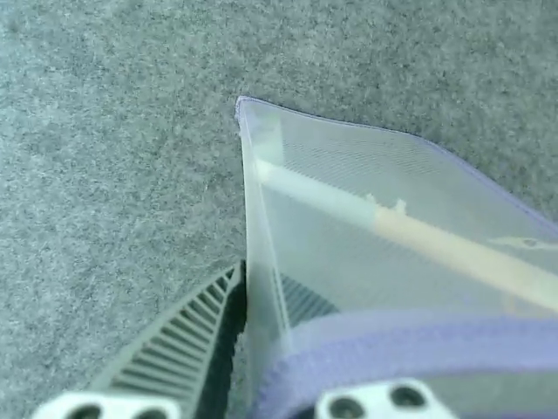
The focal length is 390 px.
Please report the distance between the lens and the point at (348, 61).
26.5cm
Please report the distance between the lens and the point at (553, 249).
27.1cm
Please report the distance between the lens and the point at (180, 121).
24.9cm
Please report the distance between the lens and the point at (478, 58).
28.2cm
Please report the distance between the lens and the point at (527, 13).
28.7cm
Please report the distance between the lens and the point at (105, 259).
24.6cm
